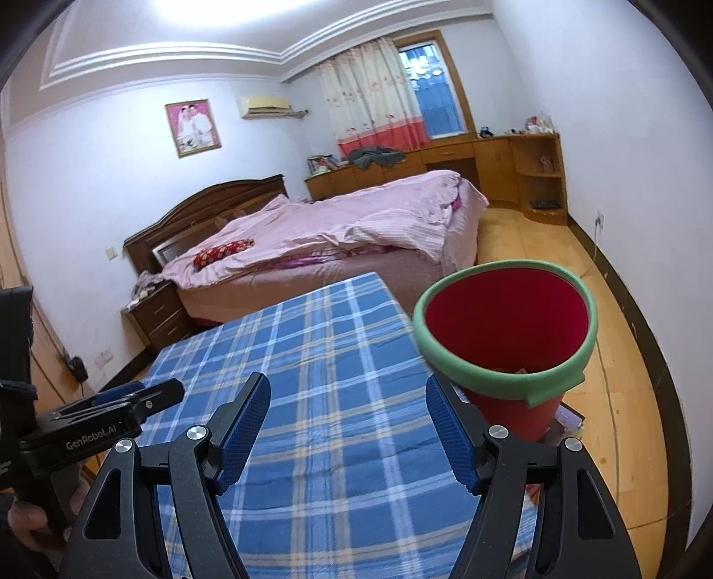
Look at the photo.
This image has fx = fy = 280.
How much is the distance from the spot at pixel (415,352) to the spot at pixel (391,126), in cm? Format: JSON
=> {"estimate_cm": 347.1}
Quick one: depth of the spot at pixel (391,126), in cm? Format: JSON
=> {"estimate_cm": 289.4}
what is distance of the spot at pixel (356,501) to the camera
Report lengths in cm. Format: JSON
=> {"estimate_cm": 18.1}
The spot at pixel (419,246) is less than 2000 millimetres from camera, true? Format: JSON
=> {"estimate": true}
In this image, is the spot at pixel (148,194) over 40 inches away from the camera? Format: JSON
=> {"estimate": true}
